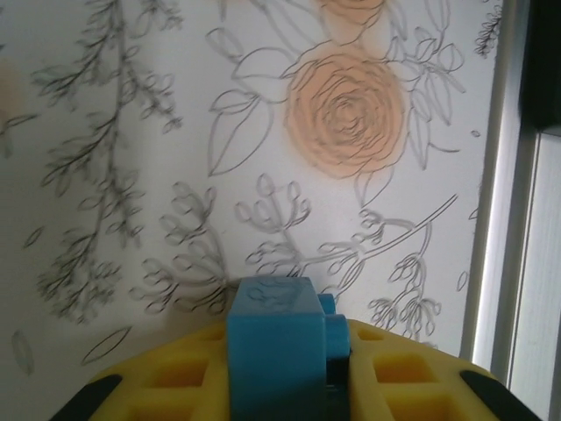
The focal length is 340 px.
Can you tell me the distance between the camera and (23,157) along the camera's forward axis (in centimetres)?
8.1

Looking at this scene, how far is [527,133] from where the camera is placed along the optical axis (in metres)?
0.121

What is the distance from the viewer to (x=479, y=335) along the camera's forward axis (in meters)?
0.117

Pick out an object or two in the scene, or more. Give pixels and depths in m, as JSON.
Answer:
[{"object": "blue lego", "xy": [273, 325], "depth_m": 0.066}]

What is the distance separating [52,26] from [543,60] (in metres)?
0.152

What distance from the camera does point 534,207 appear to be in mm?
122

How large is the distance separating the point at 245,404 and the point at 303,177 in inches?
2.32

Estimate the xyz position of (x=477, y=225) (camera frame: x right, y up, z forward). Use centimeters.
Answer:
(6.6, -0.5, 11.5)

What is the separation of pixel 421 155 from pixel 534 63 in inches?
2.26

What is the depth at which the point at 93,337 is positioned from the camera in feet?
0.284

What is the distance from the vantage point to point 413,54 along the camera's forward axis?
10.7 cm

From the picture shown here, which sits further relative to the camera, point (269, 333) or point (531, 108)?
point (531, 108)

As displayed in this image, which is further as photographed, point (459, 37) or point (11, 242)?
point (459, 37)

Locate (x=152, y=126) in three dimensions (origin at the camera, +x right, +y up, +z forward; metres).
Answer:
(-0.034, 0.022, 0.088)

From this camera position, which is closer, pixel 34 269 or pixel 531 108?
pixel 34 269

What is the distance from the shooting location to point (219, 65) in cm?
9.2

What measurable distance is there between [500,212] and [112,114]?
4.96 inches

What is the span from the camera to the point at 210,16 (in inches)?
3.56
